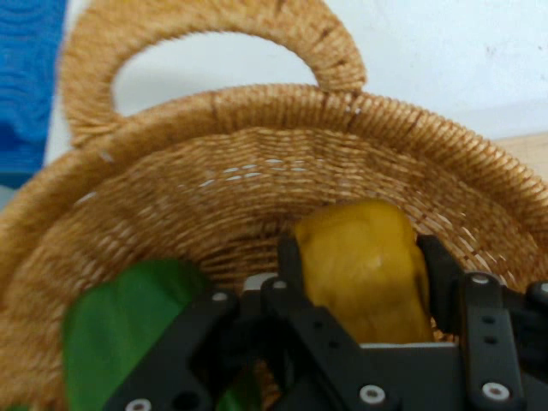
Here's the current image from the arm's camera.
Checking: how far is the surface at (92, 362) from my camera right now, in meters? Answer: 0.194 m.
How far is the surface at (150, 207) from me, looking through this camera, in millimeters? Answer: 236 mm.
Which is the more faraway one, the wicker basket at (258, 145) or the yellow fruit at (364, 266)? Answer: The wicker basket.
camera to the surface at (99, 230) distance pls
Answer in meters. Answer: 0.231 m.
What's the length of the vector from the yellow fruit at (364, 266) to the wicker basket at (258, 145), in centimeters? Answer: 7.9 cm.
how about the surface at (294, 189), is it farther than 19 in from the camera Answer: No.
